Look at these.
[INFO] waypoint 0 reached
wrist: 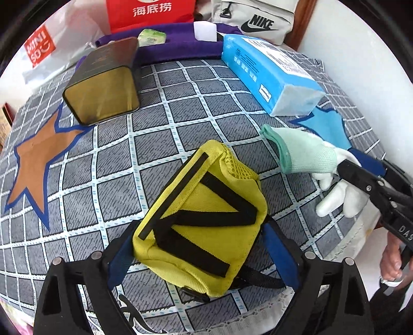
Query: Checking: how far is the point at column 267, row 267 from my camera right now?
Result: 108 mm
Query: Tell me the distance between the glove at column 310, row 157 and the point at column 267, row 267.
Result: 98 mm
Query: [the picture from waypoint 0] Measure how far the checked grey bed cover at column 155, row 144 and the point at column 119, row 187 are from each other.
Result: 51 mm
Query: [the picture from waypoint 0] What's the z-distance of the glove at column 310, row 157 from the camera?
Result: 111 mm
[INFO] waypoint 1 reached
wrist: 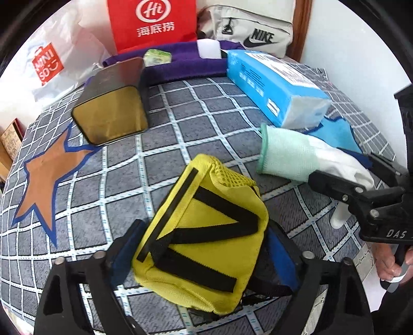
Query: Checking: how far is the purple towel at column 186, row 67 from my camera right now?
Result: 213 mm
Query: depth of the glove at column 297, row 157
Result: 120 mm
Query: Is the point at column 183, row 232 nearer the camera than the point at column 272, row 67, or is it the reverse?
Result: the point at column 183, row 232
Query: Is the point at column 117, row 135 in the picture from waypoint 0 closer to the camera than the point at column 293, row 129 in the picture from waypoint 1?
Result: yes
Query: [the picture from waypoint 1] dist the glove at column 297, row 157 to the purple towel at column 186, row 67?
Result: 219 mm
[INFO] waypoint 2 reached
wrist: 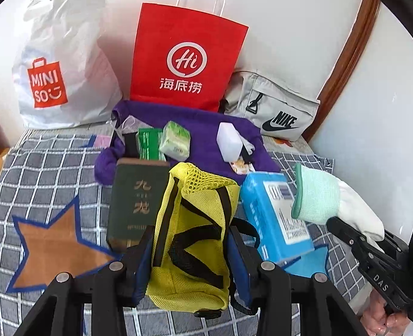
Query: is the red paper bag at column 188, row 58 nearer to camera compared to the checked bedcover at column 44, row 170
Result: no
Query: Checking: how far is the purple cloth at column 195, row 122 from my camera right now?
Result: 451 mm
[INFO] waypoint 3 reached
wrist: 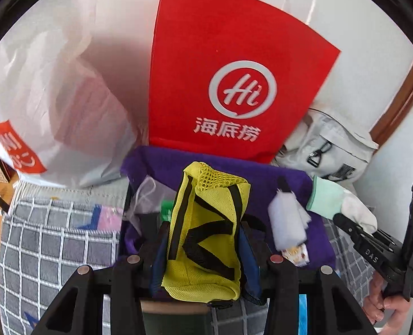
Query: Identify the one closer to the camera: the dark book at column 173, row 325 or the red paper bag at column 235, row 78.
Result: the dark book
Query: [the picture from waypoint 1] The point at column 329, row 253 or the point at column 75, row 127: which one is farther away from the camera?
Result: the point at column 75, row 127
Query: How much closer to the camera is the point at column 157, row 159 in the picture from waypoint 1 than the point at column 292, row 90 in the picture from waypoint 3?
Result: 51 mm
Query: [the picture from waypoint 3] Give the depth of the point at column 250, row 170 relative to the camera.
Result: 301 mm
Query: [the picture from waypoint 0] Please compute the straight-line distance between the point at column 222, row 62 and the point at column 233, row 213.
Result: 256 mm
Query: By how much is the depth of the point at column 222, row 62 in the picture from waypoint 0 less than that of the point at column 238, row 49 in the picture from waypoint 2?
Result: 133 mm
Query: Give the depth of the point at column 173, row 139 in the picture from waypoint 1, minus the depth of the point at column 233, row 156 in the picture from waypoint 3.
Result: -133 mm
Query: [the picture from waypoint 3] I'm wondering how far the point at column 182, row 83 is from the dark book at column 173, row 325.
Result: 255 mm
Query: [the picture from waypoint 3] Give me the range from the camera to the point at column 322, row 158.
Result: 305 mm
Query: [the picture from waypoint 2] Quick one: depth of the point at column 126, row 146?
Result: 321 mm
